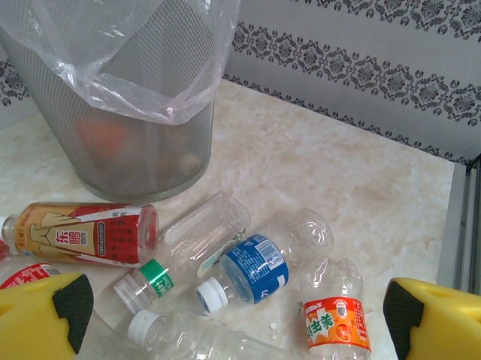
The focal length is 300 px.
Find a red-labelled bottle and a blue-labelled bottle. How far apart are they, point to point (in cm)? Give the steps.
Red-labelled bottle: pixel (114, 234), depth ≈ 30.6 cm
Blue-labelled bottle: pixel (261, 264), depth ≈ 29.6 cm
Gap in the image plane ≈ 15.4 cm
Depth gap = 30.6 − 29.6 = 1.0 cm
Distance = √(gap in the image plane² + depth gap²) = √(15.4² + 1.0²) = 15.4 cm
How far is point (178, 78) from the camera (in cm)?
28.7
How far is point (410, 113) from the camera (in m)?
0.580
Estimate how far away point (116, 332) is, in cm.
30.0
